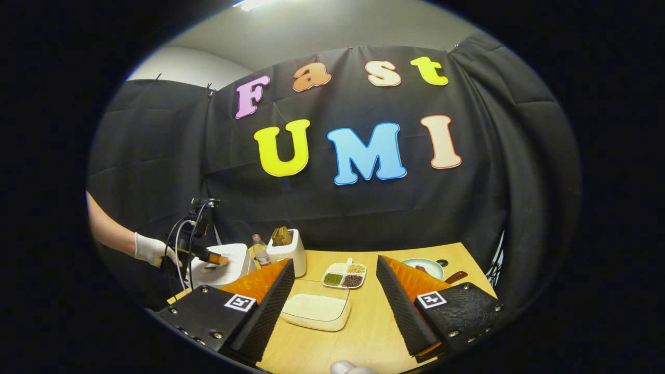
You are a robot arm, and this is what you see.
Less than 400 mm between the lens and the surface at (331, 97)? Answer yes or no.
no
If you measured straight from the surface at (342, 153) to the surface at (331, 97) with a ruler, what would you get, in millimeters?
roughly 348 mm
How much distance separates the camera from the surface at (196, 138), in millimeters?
roughly 822 mm
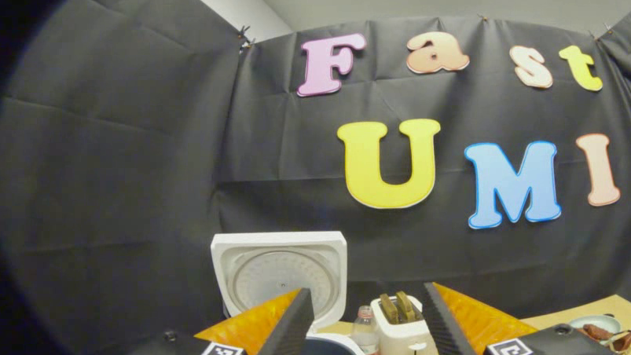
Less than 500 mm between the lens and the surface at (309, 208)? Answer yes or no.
no
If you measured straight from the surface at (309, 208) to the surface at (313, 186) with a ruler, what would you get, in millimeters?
roughly 92 mm
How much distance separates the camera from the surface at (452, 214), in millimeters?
roughly 726 mm
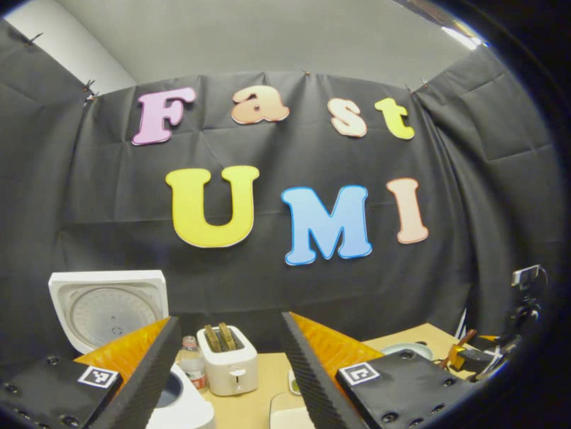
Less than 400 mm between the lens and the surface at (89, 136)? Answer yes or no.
no
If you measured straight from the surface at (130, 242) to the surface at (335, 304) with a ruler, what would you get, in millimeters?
roughly 866 mm
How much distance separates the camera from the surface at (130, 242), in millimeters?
roughly 718 mm
